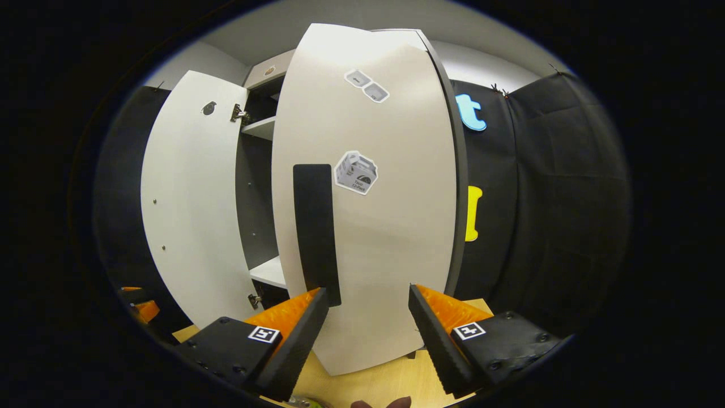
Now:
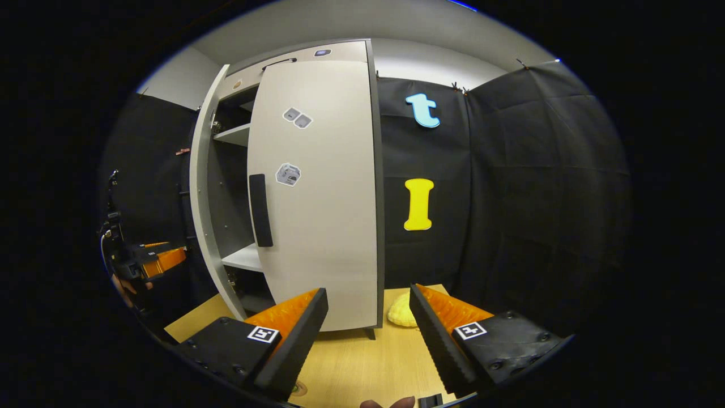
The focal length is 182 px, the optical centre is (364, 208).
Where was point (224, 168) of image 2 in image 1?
[252, 165]
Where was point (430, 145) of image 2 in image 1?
[477, 150]
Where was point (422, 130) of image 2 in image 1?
[470, 133]
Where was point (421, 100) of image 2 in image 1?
[465, 101]
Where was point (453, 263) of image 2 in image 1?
[493, 277]
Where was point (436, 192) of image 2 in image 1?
[484, 201]
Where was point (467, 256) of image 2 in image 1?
[507, 271]
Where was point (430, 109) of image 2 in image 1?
[476, 110]
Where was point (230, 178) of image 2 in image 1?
[260, 179]
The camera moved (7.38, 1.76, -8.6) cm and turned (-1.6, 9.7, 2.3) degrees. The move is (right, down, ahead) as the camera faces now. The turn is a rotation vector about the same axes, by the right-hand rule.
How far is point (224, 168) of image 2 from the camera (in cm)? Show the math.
In image 1: (252, 165)
Lens distortion: too large to triangulate
Depth ≈ 43.5 cm
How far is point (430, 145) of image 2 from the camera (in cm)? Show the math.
In image 1: (477, 150)
Lens distortion: too large to triangulate
Depth ≈ 103.2 cm
